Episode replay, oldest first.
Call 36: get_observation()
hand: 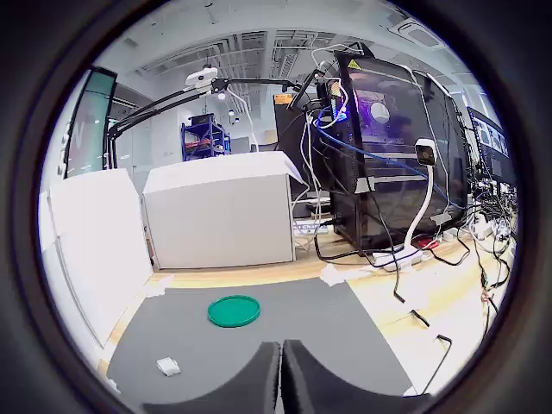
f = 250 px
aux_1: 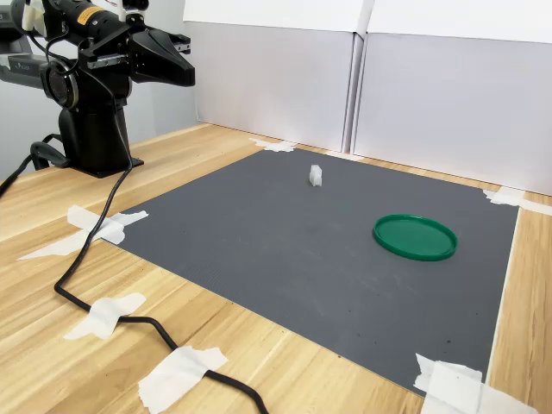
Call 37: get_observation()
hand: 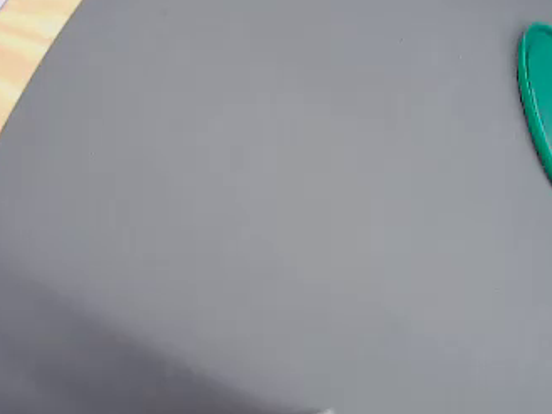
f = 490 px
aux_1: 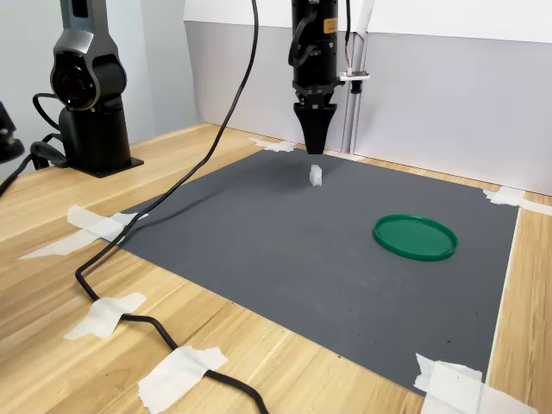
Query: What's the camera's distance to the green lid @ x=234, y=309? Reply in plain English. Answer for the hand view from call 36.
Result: Maybe 0.357m.
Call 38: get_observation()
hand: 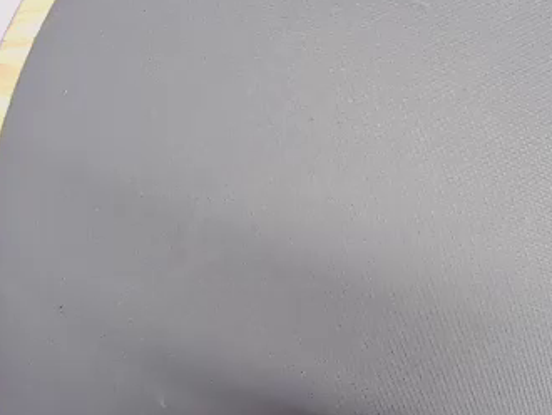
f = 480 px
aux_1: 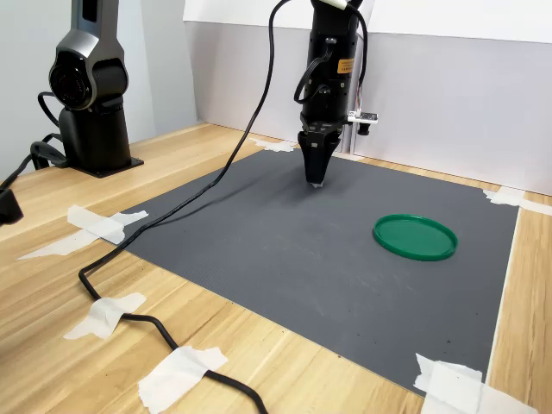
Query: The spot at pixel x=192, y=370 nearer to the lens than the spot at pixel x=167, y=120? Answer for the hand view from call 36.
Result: yes
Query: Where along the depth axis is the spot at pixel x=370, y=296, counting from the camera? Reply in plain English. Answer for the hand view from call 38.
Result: The spot at pixel x=370, y=296 sits about 0.082m away.
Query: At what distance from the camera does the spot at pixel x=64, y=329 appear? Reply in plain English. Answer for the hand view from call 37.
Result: I'd say 0.122m.
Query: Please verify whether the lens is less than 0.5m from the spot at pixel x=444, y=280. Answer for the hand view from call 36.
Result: yes
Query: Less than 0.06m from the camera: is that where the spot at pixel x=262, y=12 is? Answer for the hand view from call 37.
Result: no
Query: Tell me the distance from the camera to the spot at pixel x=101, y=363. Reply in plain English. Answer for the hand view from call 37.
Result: The depth is 0.122m.
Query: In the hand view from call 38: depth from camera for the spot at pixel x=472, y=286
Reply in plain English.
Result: Depth: 0.078m.
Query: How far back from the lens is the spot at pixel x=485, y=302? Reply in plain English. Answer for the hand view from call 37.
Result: About 0.137m from the camera.
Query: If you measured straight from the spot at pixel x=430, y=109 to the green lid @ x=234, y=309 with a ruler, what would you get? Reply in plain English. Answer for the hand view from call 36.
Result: roughly 0.659m
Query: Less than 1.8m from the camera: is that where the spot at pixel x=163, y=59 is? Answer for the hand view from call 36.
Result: no
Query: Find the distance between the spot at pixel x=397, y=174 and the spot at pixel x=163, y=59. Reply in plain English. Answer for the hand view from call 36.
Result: ~3.810m
